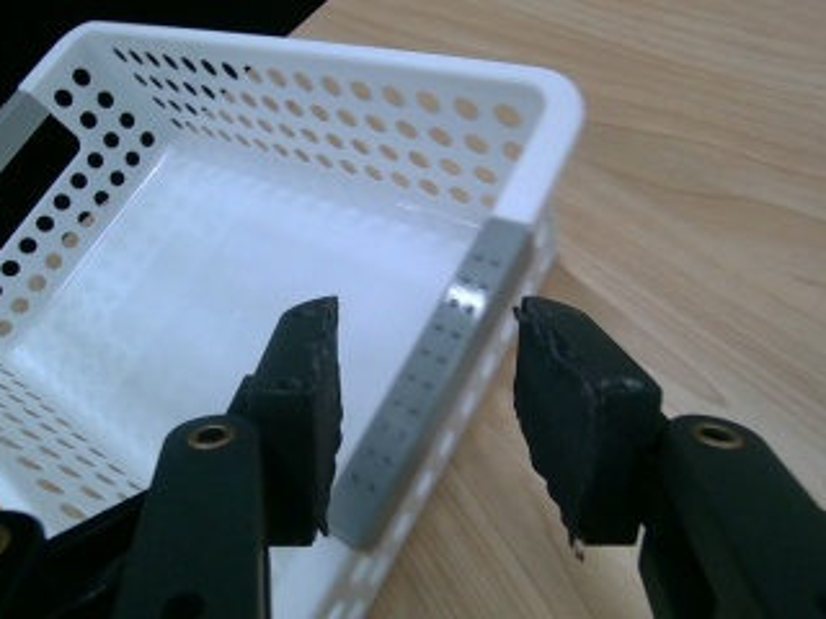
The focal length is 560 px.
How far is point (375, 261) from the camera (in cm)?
23.4
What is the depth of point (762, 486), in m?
0.061
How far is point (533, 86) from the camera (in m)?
0.151
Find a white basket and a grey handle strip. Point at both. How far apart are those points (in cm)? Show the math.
White basket: pixel (321, 171), depth ≈ 26.4 cm
Grey handle strip: pixel (383, 468), depth ≈ 11.7 cm
Difference in the image plane ≈ 10.3 cm
Depth difference = 26.4 − 11.7 = 14.7 cm
Straight-line distance = √(difference in the image plane² + depth difference²) = √(10.3² + 14.7²) = 17.9 cm
